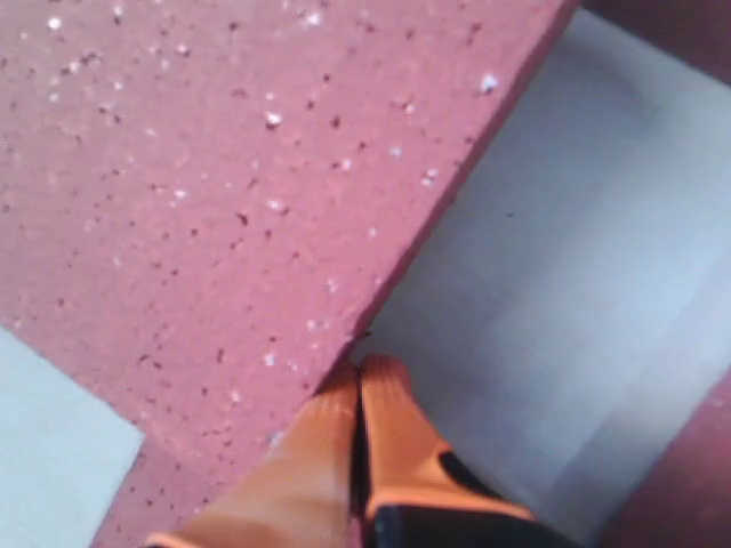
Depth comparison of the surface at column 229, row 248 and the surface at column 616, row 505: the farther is the surface at column 616, row 505.
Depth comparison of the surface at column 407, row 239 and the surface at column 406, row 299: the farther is the surface at column 406, row 299.
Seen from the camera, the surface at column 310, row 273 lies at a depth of 95 millimeters.
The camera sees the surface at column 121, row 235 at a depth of 105 millimeters.
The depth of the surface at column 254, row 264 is 98 millimeters.
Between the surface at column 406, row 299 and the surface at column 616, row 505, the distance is 72 millimeters.
